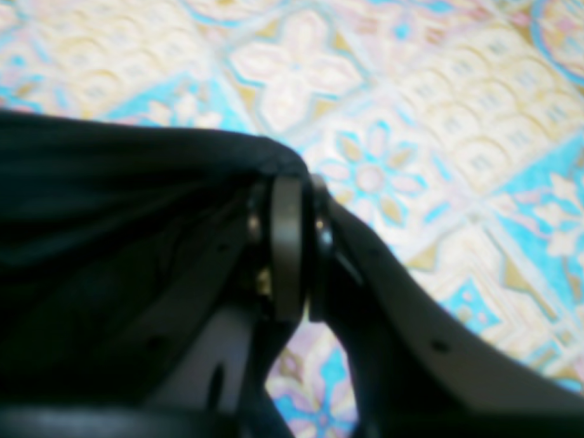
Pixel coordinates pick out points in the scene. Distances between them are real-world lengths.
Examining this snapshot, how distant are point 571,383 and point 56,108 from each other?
33.6 cm

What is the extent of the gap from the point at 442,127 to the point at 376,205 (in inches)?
2.60

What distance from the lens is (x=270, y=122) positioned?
218 mm

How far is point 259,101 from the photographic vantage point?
0.22m

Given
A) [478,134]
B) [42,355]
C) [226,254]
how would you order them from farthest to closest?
[478,134], [42,355], [226,254]

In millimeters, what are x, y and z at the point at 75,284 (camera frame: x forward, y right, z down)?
(190, -118, 35)

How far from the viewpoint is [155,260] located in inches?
7.43

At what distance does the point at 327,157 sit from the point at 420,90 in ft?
0.25

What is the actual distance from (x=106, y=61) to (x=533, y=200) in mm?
282

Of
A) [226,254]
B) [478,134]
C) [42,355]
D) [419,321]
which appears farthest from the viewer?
[478,134]

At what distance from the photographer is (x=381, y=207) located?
202mm

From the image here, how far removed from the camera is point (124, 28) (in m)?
0.24

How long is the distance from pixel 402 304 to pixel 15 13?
0.32 m

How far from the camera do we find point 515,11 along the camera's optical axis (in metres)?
0.23

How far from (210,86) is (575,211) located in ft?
0.76

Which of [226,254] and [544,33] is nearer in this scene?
[226,254]

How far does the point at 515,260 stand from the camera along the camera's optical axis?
19.1 cm

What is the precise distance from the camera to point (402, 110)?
217mm

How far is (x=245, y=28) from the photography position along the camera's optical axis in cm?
23.6

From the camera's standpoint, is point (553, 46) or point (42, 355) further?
point (553, 46)

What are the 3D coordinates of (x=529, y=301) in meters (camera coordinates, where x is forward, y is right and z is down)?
(0.185, 0.128, 0.045)

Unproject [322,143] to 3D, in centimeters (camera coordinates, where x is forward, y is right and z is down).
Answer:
(21.3, 1.9, -4.6)

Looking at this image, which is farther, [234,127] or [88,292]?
[234,127]
